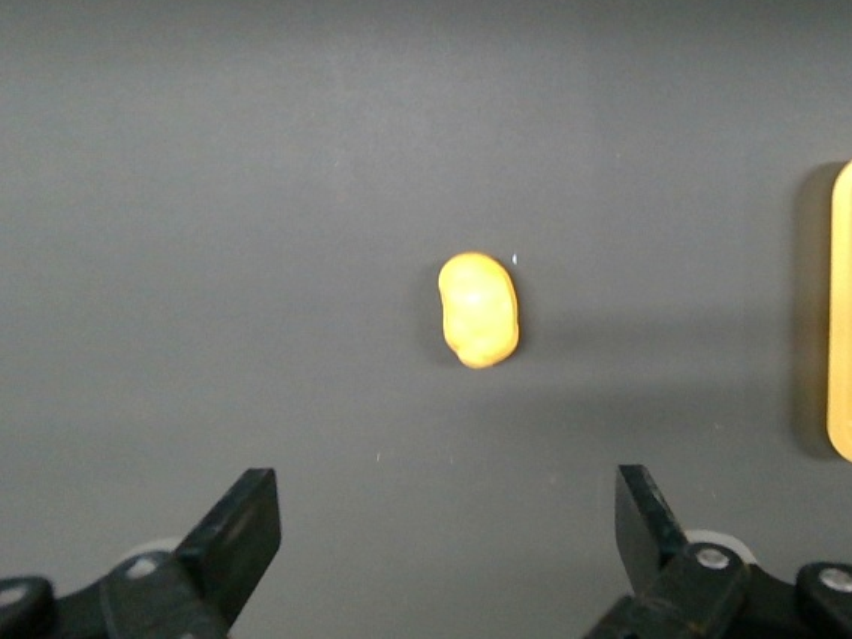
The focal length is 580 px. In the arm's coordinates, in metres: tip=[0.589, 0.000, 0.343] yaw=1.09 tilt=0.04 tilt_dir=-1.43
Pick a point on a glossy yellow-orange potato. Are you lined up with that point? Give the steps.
Glossy yellow-orange potato: pixel (478, 301)
Going straight down, the gripper lands at: (483, 321)
Offset right in the picture ≈ -0.004 m
Offset up in the picture ≈ 0.016 m
Picture right, in the arm's axes = (cos(yaw), sin(yaw)) = (cos(1.09), sin(1.09)) = (0.462, 0.887)
Picture up, in the arm's axes = (-sin(yaw), cos(yaw)) = (-0.887, 0.462)
Move = offset right × picture right + offset up × picture up = -0.004 × (0.462, 0.887) + 0.016 × (-0.887, 0.462) = (-0.016, 0.004) m
Target = tip + move = (0.589, 0.000) + (-0.016, 0.004) = (0.573, 0.004) m
Distance to move = √((-0.016)² + 0.004²) = 0.016 m
Lined up (within 0.02 m)? 0.016 < 0.02, so yes
